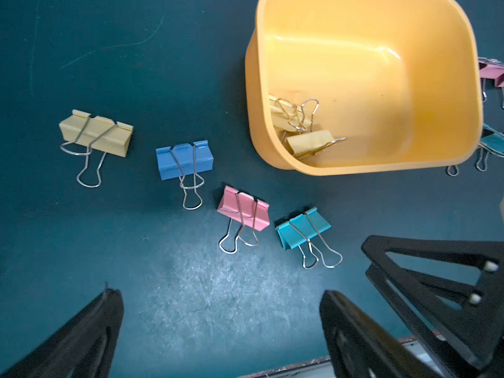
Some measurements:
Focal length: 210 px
Compared with the fingertips, the pink clip seen at (228, 208) sits off to the side by 0.6 centimetres to the right.
Seen from the gripper's frame, the fingertips reach the blue clip seen at (181, 151) by moving 3.8 centimetres to the left, 2.1 centimetres up and 13.2 centimetres forward.
Measured from the fingertips, the teal binder clip seen at (305, 226) is 16.3 centimetres away.
Ignoring sideways offset, the pink clip seen at (228, 208) is ahead of the fingertips along the tool axis by 11.0 centimetres.
